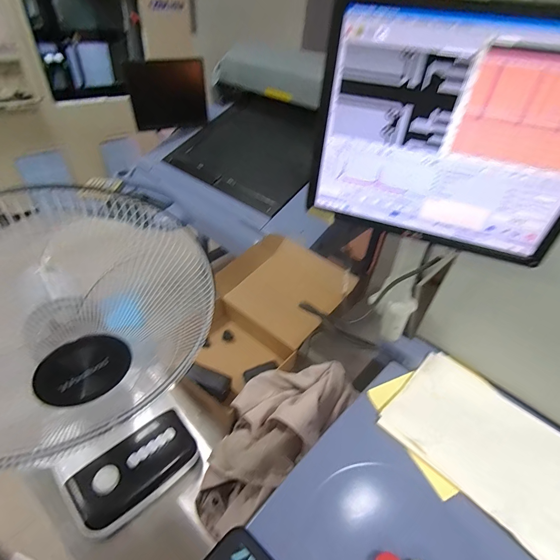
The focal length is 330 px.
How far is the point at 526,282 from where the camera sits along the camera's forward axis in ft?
2.067

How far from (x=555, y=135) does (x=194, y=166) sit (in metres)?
1.596

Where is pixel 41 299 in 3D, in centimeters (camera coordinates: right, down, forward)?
(-35.4, 3.0, 49.2)

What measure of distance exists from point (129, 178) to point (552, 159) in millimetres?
1675

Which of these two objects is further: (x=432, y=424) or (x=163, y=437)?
(x=163, y=437)

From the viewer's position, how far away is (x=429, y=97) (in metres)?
0.434

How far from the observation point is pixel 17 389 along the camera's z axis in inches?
20.07

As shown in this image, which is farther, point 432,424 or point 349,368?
point 349,368

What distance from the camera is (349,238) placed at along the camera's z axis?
55.45 inches

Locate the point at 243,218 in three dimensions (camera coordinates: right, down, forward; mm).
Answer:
(-217, -369, 1996)

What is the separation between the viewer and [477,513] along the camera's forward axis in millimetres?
503

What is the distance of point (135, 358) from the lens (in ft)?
2.155

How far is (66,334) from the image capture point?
0.485 m

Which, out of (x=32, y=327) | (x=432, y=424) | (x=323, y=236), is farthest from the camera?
(x=323, y=236)

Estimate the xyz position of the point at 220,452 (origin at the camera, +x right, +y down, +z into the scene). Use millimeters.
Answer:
(-129, 375, 722)

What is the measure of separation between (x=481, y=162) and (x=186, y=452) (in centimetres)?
79.3

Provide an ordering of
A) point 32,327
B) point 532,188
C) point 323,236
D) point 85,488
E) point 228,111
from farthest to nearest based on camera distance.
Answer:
point 228,111 → point 323,236 → point 85,488 → point 32,327 → point 532,188

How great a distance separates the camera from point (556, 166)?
16.68 inches

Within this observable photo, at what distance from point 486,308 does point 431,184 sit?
32.7cm

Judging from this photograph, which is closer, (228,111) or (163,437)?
(163,437)

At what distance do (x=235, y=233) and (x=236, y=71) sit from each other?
34.00 inches

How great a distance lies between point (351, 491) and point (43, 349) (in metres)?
0.501

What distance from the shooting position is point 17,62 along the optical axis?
2051mm
